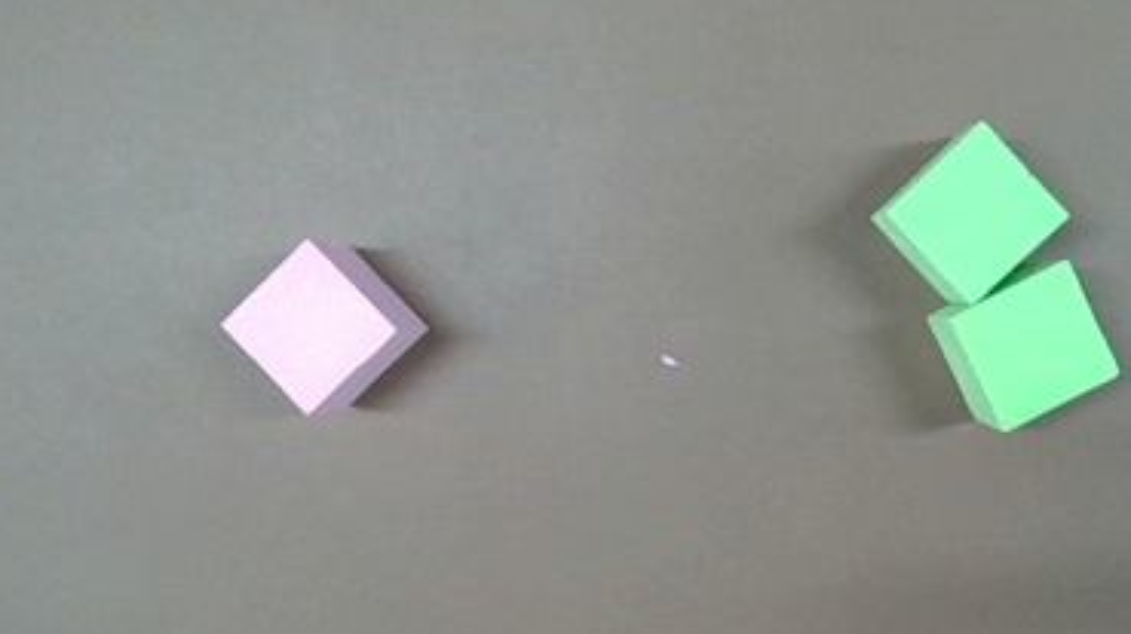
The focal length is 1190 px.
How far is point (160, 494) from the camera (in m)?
0.634
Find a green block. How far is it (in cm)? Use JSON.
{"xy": [976, 212], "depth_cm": 54.7}
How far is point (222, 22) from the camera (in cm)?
60.1
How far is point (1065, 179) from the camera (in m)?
0.603
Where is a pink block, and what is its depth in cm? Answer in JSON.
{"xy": [320, 320], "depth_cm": 54.5}
